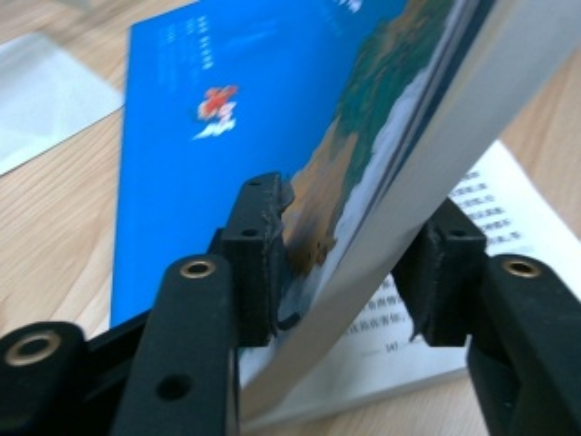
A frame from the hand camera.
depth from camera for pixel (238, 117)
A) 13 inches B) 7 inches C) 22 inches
B) 7 inches
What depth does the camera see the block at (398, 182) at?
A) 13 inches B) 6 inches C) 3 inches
C) 3 inches
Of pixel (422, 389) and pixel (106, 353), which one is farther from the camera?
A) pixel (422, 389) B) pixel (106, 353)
A) pixel (422, 389)
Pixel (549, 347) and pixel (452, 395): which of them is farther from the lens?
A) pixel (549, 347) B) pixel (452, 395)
B) pixel (452, 395)
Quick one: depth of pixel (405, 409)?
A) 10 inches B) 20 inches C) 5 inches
C) 5 inches
